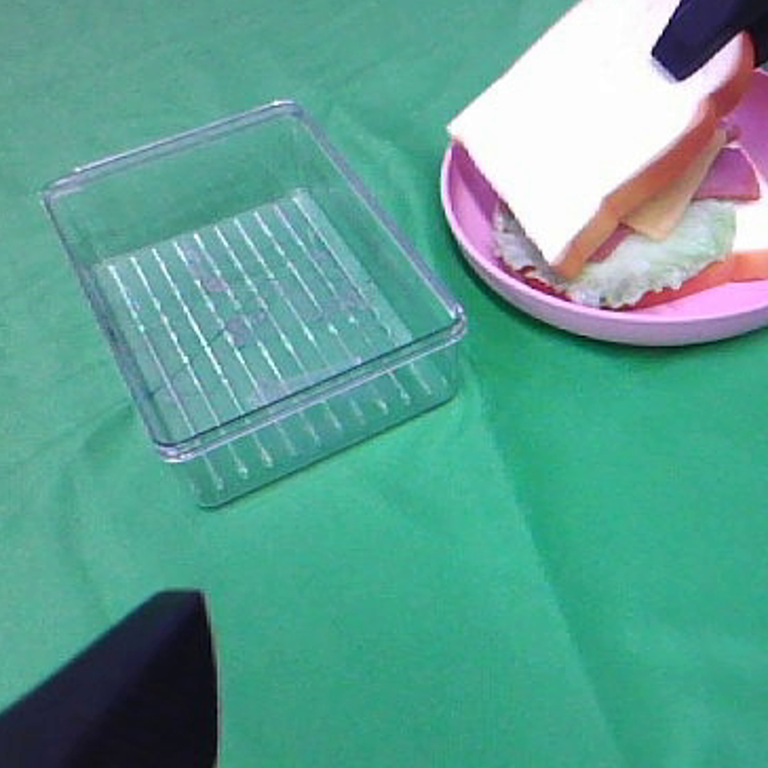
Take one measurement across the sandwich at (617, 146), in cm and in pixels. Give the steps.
Real size ≈ 14.7 cm
Opposite edges: (574, 6), (666, 300)
Apparent size = sqrt((666 - 574)^2 + (300 - 6)^2) = 308 px
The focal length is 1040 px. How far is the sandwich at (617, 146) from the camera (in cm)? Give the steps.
Distance from the camera = focal length * real size / apparent size = 1040 * 14.7 / 308 = 49.6 cm
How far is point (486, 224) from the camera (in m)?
0.52
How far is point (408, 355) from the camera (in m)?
0.42
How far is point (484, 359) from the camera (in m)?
0.48
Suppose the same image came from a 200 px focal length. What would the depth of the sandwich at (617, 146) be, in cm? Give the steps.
Distance from the camera = focal length * real size / apparent size = 200 * 14.7 / 308 = 9.5 cm
